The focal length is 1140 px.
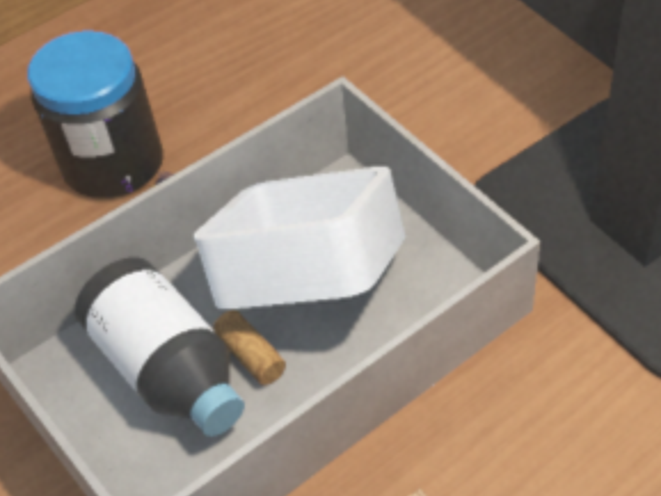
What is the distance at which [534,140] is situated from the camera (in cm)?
86.1

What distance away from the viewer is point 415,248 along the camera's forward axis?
80.1 centimetres

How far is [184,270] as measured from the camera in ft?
2.642

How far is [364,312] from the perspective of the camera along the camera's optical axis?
0.771 m

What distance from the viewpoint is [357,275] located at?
687 mm

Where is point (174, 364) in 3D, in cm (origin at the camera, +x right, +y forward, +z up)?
(-9.2, 68.9, -7.0)

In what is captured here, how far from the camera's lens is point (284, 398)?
2.407 feet

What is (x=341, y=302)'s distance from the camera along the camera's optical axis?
77.7 centimetres

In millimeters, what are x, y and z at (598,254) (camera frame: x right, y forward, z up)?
(186, 776, -5)

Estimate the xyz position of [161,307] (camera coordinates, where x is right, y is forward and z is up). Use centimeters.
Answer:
(-10.4, 71.4, -3.7)

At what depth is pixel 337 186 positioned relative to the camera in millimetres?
772

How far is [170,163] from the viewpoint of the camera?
2.869ft
